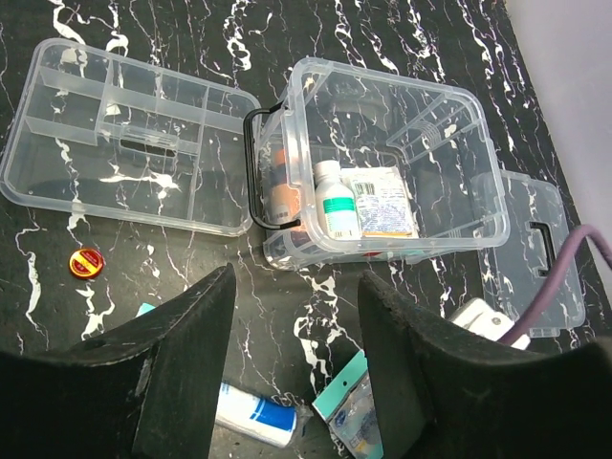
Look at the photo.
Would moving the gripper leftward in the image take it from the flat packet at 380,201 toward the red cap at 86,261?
yes
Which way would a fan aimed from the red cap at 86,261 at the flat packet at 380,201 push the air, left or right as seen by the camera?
right
